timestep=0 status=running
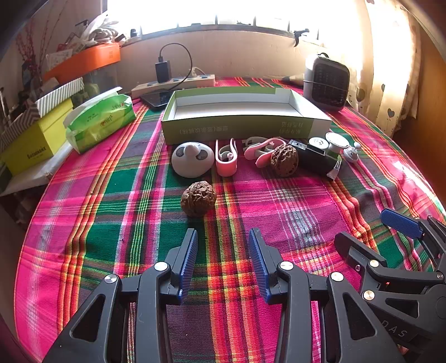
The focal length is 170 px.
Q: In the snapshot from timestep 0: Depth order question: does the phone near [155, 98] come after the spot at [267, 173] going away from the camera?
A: yes
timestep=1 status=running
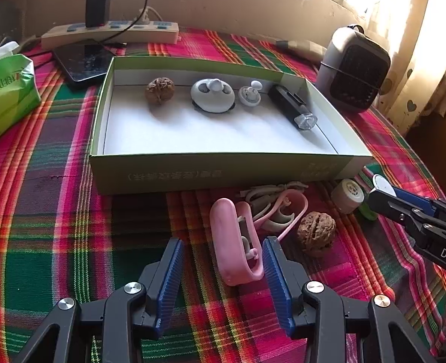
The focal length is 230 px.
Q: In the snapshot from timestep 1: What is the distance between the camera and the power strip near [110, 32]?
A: 0.291 meters
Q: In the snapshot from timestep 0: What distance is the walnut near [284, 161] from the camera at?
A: 0.155 meters
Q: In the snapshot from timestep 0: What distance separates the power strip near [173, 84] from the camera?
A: 0.407 meters
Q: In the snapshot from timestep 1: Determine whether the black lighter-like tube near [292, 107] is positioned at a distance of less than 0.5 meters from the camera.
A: yes
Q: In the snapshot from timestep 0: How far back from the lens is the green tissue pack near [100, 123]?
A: 0.225 meters
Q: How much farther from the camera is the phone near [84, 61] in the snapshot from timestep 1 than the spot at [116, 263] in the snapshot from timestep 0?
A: 0.119 meters
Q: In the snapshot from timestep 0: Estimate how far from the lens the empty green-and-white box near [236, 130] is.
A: 0.206 meters
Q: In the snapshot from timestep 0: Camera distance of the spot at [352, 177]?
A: 0.173 meters
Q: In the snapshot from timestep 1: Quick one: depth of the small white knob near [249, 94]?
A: 0.235 meters
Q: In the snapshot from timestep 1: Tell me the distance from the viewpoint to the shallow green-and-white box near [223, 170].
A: 0.147 meters
